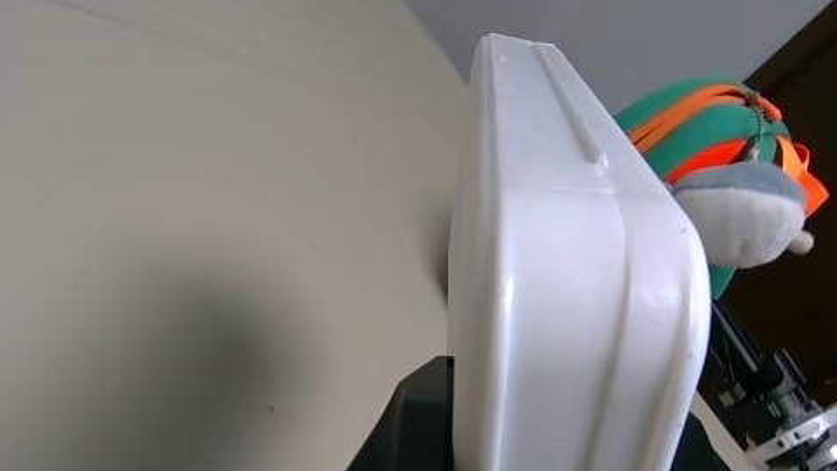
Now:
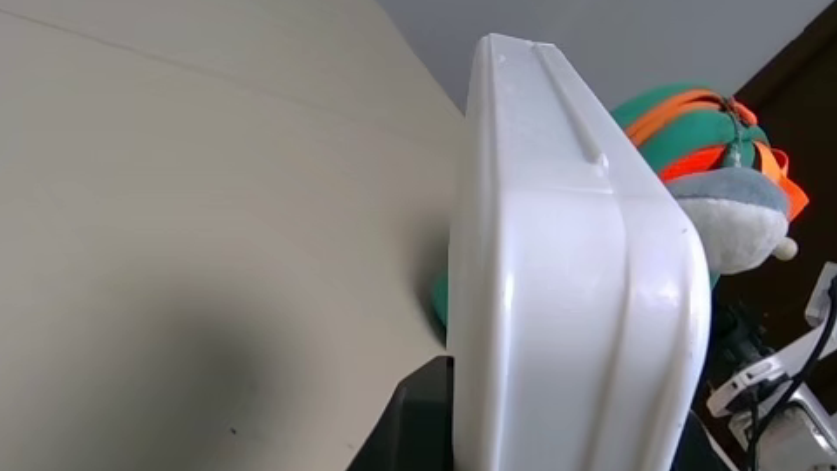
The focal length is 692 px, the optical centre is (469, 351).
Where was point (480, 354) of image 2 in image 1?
on the gripper
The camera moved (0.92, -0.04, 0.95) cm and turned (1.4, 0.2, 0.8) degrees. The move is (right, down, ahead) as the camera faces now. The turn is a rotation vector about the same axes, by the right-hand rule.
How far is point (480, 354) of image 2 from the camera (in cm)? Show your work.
Match in image 1: it moves with the camera, so can't triangulate
Depth ≈ 8.1 cm
